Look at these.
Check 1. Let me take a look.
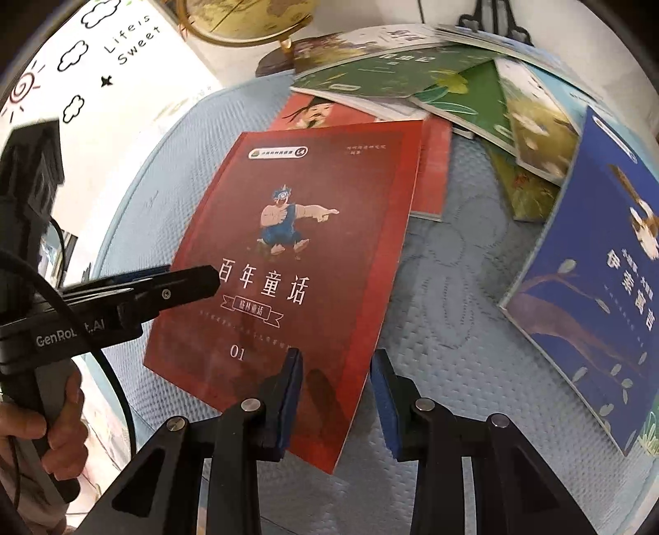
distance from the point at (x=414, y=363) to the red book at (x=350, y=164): 123 mm.
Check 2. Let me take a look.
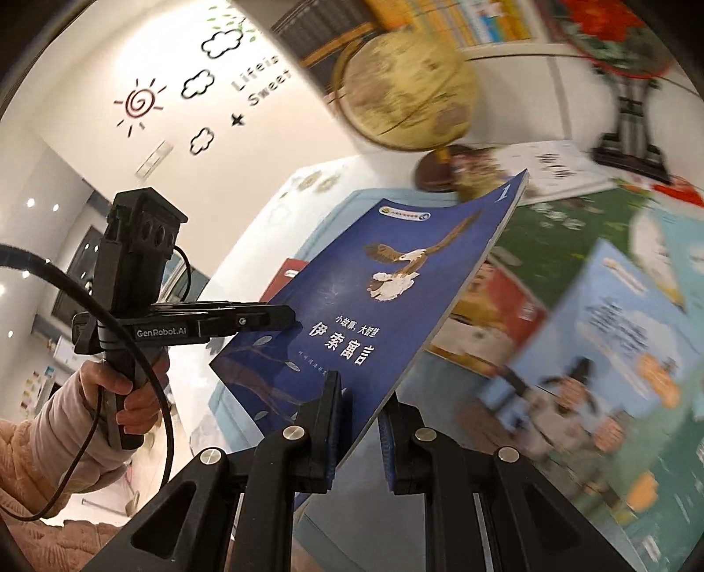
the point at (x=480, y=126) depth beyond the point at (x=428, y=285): 228 mm.
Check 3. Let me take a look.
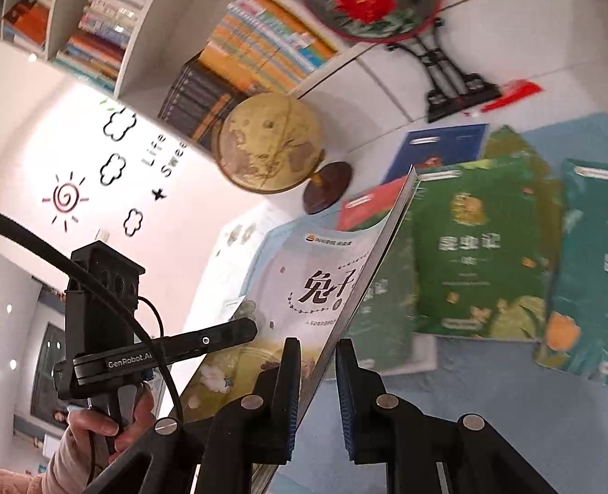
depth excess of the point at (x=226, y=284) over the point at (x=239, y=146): 324 mm.
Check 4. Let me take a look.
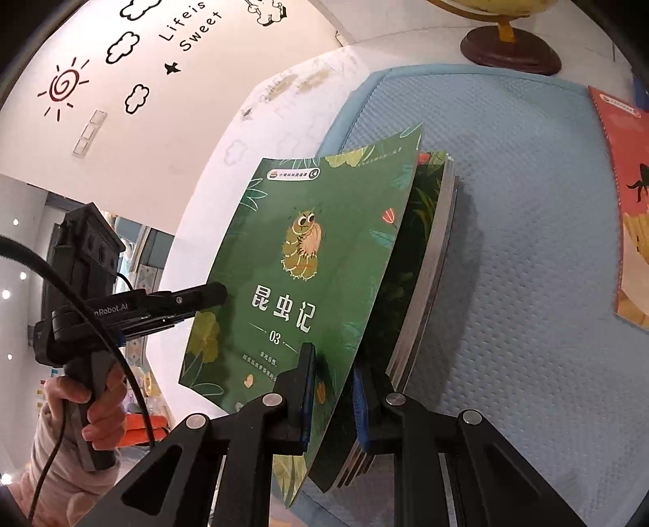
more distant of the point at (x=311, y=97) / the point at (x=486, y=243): The point at (x=311, y=97).
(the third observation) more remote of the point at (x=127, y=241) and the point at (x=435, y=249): The point at (x=127, y=241).
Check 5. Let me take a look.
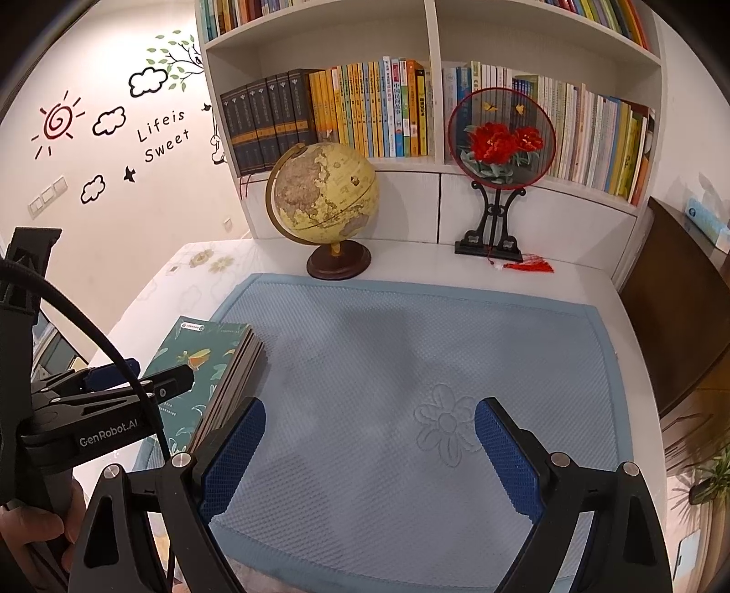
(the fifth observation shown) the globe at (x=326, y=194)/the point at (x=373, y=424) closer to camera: The point at (x=373, y=424).
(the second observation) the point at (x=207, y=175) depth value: 1301 mm.
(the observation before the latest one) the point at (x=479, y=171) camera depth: 156 mm.
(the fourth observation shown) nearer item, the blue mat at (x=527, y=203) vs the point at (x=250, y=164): The blue mat at (x=527, y=203).
